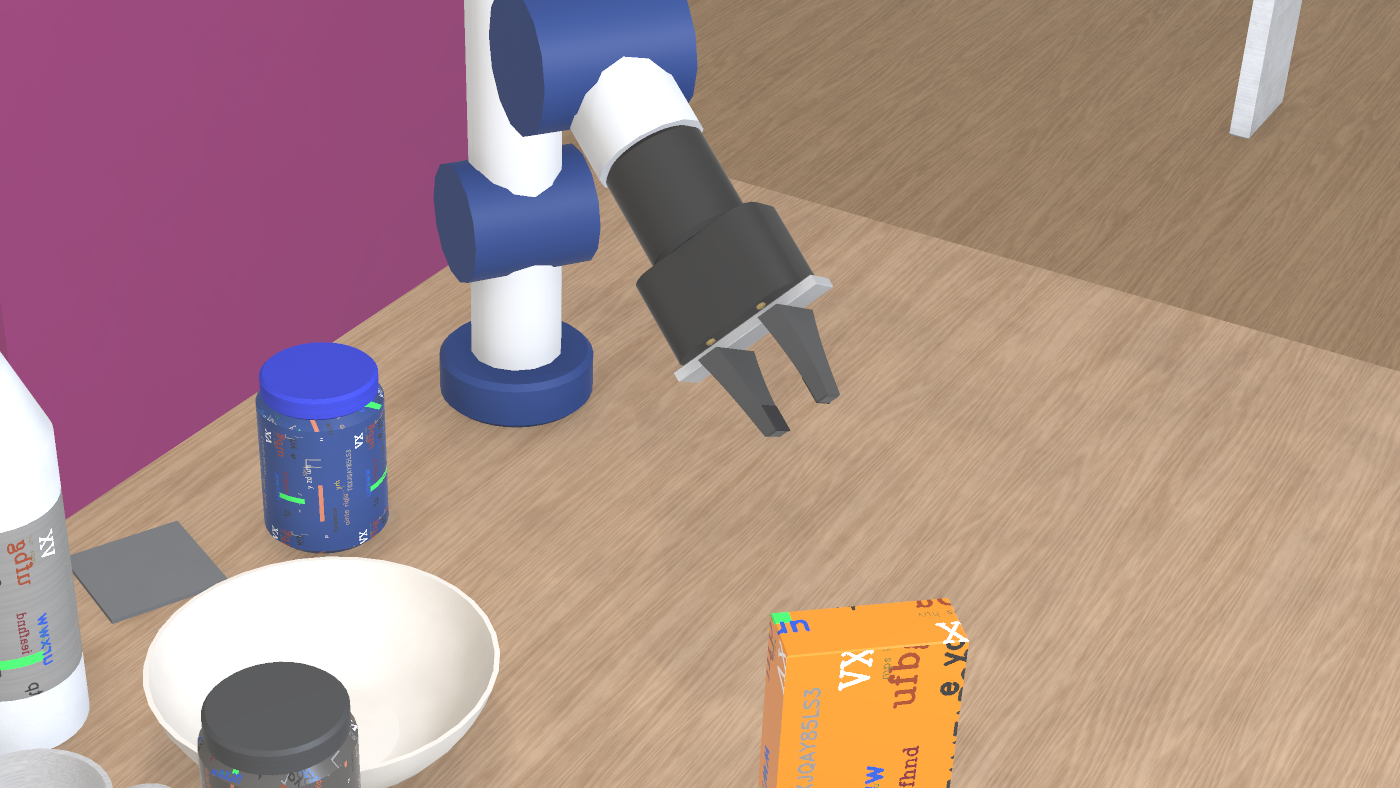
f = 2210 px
**Question:** Estimate the distance from the camera to the tile at <145, 571>. (in metres)
**Answer:** ~1.4 m

**Question:** Of the bowl at <348, 630> and the jar at <278, 730>, which lies nearer to the camera?
**Answer:** The jar

**Question:** From where this photo was taken, how far away is the spot at <429, 235> in metres?
**Answer:** ~2.6 m

**Question:** Tell me if the spot at <327, 716> is nearer to the camera than 2 m.
**Answer:** Yes

**Question:** How far into the scene is the spot at <574, 267>, counting from the camera in metres?
**Answer:** ~1.7 m

